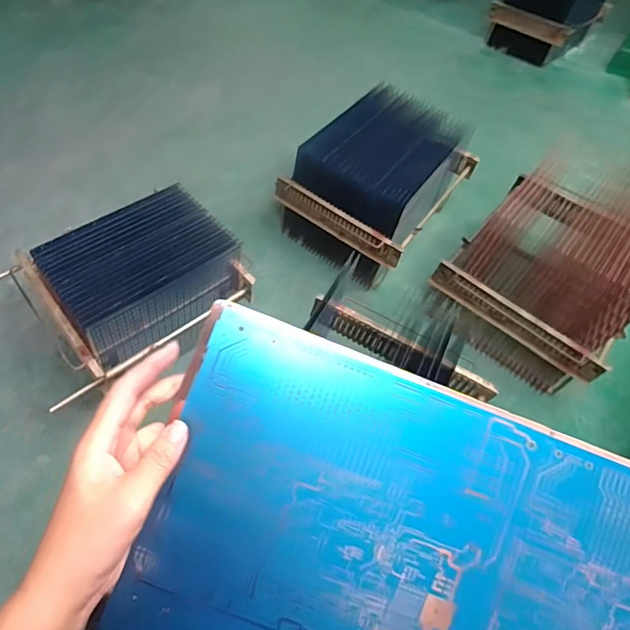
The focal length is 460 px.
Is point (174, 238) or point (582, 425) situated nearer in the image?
point (174, 238)

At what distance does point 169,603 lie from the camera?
337 mm

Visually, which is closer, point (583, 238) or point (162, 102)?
point (583, 238)

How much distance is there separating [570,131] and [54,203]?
1.953 metres

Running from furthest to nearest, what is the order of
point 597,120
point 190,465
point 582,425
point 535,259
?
1. point 597,120
2. point 582,425
3. point 535,259
4. point 190,465

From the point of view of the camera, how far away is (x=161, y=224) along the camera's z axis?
0.957 meters

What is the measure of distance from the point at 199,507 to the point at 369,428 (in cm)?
13.3

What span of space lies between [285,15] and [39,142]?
1486mm

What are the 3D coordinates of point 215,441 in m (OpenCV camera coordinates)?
(-0.074, 0.087, 0.331)

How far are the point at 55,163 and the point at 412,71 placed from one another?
5.241 ft

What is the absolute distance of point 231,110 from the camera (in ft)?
5.804

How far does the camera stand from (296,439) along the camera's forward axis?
34.3 centimetres

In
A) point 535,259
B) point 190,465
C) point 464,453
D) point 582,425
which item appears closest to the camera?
point 190,465

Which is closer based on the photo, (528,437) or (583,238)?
(528,437)

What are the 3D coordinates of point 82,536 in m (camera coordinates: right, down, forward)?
(-0.130, 0.121, 0.253)

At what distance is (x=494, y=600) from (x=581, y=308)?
0.830 metres

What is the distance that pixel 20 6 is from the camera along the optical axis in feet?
6.022

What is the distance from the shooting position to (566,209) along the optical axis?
1033mm

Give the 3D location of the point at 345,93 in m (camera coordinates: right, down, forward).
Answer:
(0.119, -0.985, 1.989)

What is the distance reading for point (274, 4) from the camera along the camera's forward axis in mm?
2286

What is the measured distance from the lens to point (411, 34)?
2.266 metres

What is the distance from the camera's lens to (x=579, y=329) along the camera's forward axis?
1.079m

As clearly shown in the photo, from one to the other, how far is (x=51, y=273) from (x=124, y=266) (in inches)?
5.36
